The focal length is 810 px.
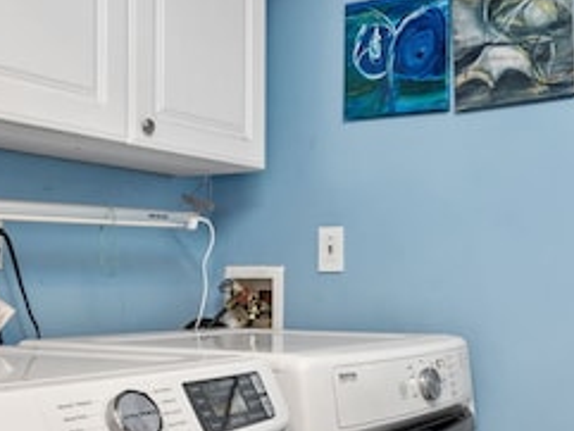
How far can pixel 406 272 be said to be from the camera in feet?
6.66

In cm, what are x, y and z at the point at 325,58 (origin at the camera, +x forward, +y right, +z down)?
(225, 11, -42)

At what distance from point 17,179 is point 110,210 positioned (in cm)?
22

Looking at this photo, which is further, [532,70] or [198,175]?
[198,175]

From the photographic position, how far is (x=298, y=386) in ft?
4.30

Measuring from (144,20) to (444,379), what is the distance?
3.36ft

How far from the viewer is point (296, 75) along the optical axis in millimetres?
2298

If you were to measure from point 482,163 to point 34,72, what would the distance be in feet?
3.23

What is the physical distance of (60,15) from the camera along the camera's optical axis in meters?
1.72

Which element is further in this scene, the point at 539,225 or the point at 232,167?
the point at 232,167

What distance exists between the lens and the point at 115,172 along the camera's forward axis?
225 cm

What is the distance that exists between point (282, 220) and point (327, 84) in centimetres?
39

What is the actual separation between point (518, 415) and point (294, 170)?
91cm

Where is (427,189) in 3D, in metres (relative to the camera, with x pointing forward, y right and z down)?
(2.01, 0.36, -0.07)

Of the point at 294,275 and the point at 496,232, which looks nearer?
the point at 496,232

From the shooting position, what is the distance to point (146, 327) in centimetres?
226

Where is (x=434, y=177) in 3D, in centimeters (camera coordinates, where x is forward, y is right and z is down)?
(200, 37, -9)

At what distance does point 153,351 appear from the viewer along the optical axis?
1497 millimetres

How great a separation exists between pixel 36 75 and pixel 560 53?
1.11m

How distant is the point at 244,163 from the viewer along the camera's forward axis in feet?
7.06

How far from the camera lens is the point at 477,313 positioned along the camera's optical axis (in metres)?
1.90
